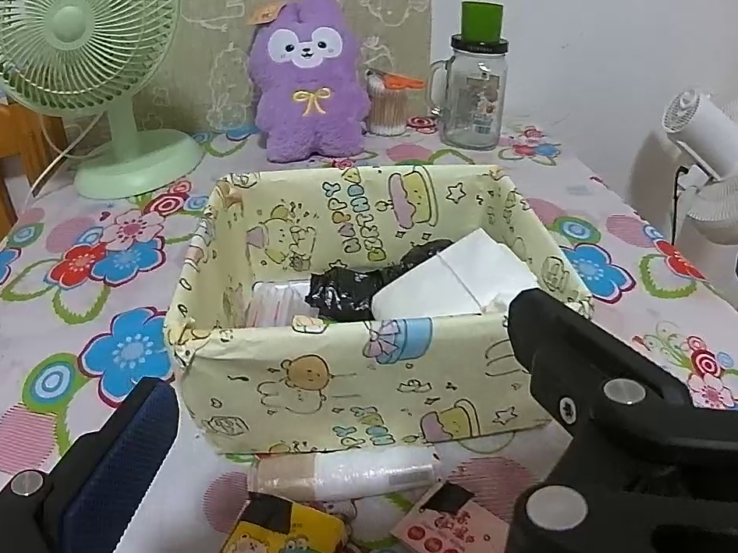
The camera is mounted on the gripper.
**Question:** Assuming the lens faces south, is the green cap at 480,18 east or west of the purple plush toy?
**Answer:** west

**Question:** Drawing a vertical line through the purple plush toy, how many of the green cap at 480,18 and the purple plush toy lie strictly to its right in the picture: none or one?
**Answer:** one

